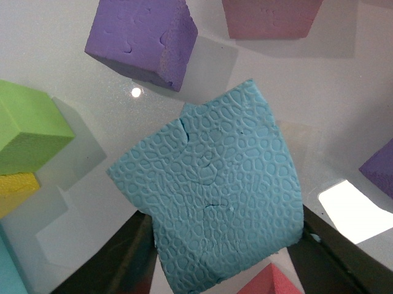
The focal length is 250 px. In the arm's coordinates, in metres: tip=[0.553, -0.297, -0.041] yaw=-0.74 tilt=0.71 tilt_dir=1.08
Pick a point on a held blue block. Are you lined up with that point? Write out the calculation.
Held blue block: at (216, 196)
Spot straight below the gripper: (217, 201)
Gap right in the image ~ 0.002 m
Gap up in the image ~ 0.003 m
Image right, in the arm's axes = (cos(yaw), sin(yaw)) = (cos(-0.74), sin(-0.74)) = (0.738, -0.674)
Image up, in the arm's axes = (-sin(yaw), cos(yaw)) = (0.674, 0.738)
Move = gap right * image right + gap up * image up = 0.002 * (0.738, -0.674) + 0.003 * (0.674, 0.738) = (0.003, 0.001) m
New position = tip + move = (0.553, -0.297) + (0.003, 0.001) = (0.556, -0.296) m
Length of the move = sqrt(0.003**2 + 0.001**2) = 0.003 m
Lined up (within 0.02 m)? 0.003 < 0.02, so yes
